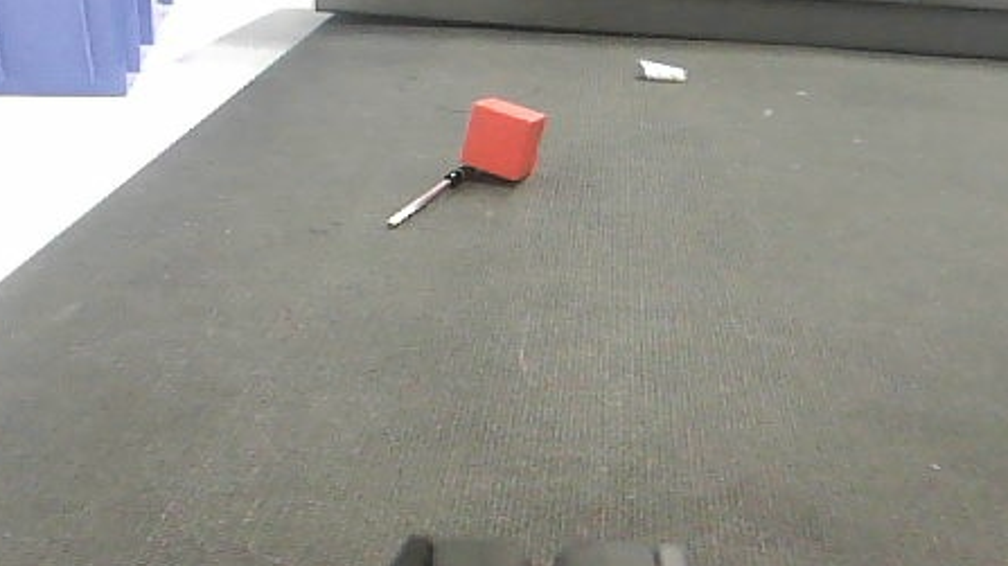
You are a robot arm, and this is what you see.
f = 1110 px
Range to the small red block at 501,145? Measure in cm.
I'd estimate 63.2 cm.
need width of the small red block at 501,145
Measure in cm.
4.3 cm, roughly.
